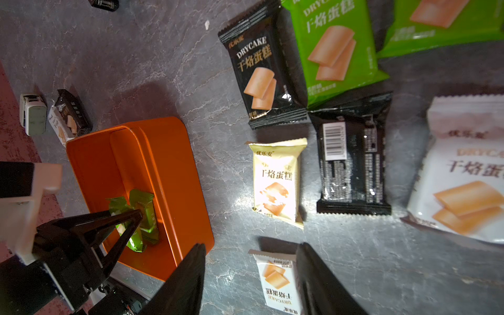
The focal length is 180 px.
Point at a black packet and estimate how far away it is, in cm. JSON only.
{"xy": [349, 125], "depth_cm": 12.7}
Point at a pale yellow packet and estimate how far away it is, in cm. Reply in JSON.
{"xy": [277, 156], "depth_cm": 15.7}
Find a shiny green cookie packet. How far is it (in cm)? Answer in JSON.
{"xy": [431, 23], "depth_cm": 9.5}
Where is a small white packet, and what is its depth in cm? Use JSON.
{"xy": [277, 268], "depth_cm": 19.2}
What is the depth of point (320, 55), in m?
0.123
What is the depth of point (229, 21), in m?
0.161
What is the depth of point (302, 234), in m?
0.183
